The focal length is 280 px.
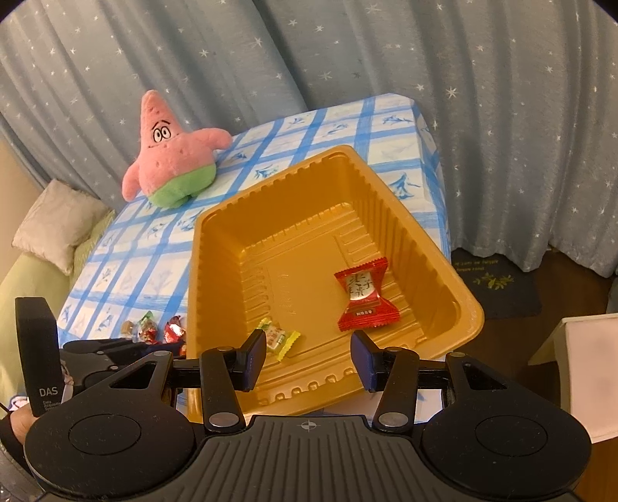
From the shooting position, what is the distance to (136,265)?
49.1 centimetres

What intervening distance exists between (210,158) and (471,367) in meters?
0.57

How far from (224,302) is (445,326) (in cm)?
21.4

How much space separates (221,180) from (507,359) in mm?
1016

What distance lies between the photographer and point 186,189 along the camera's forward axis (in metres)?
0.52

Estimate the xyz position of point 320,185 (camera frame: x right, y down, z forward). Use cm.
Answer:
(1.6, -10.2, 34.9)

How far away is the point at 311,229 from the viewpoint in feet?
1.17

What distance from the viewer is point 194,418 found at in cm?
17.0

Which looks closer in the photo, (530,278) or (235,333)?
(235,333)

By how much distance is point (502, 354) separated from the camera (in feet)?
2.62

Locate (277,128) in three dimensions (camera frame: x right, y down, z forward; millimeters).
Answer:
(-73, -339, 649)

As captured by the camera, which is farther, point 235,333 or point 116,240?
point 116,240

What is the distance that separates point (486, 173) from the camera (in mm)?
734

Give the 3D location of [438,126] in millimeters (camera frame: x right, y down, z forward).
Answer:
(349, -376, 652)

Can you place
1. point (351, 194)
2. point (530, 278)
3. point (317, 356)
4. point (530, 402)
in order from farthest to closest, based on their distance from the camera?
point (530, 278) → point (351, 194) → point (317, 356) → point (530, 402)

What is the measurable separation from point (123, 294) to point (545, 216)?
3.807 feet

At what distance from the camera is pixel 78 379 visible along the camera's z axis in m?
0.17

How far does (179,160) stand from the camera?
1.573 feet

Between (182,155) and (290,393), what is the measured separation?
1.515 ft

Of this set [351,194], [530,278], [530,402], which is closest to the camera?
[530,402]

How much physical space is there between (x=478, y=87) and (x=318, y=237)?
629 millimetres

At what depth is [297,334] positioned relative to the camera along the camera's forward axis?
0.26 metres

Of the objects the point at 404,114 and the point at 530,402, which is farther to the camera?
the point at 404,114
